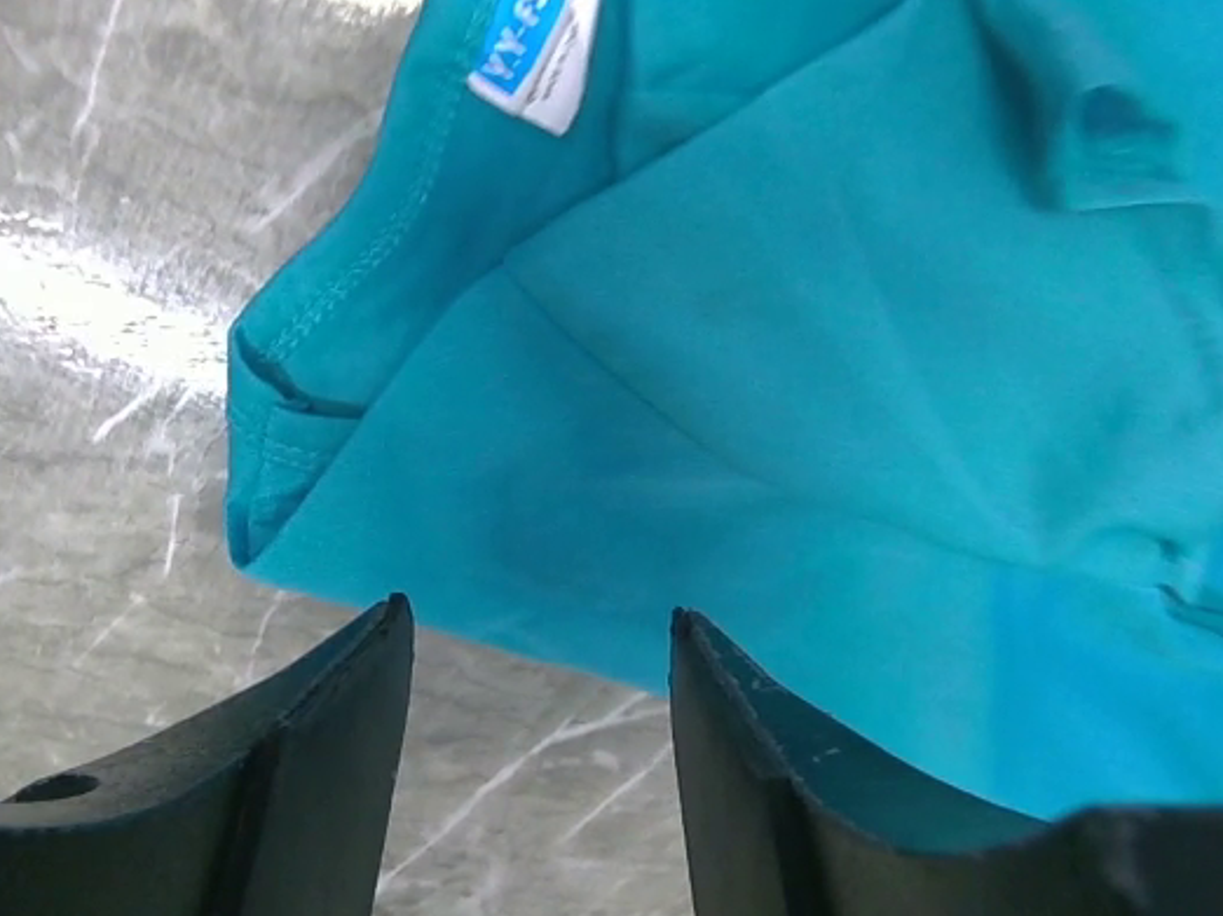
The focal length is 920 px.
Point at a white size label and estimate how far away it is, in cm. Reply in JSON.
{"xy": [528, 57], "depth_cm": 17.0}
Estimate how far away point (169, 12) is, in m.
0.162
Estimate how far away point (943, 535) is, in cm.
21.2
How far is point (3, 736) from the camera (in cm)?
21.5
